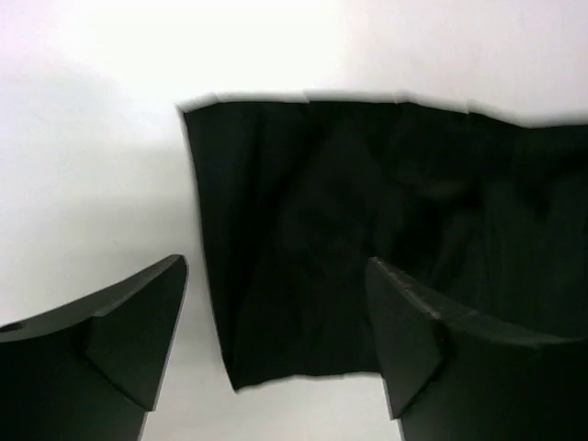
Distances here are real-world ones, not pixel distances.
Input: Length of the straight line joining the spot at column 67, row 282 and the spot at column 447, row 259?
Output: Around 279 mm
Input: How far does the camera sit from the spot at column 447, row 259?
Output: Around 288 mm
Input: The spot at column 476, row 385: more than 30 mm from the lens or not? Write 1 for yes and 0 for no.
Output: 1
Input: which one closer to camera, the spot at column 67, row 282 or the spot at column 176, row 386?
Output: The spot at column 67, row 282
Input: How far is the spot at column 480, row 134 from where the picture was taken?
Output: Around 269 mm
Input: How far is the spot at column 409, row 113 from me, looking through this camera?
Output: Around 255 mm
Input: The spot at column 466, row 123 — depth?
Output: Around 266 mm
